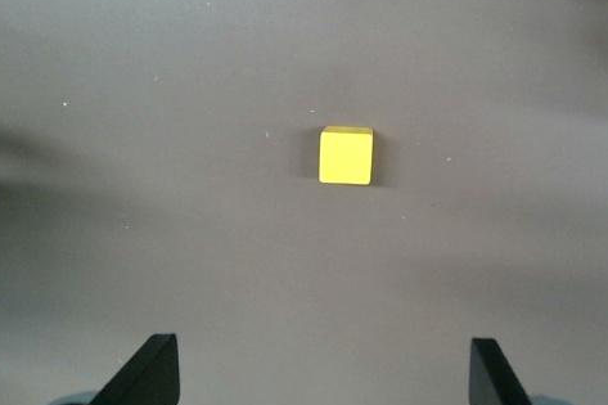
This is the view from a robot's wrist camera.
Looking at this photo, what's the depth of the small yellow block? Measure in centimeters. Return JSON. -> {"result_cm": 48.0}
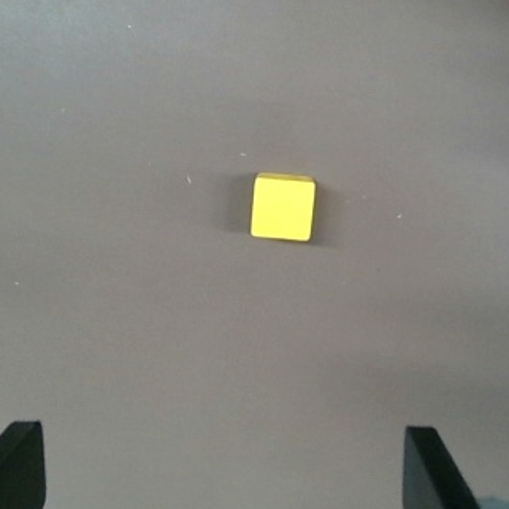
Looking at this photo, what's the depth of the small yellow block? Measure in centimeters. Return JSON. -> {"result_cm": 51.0}
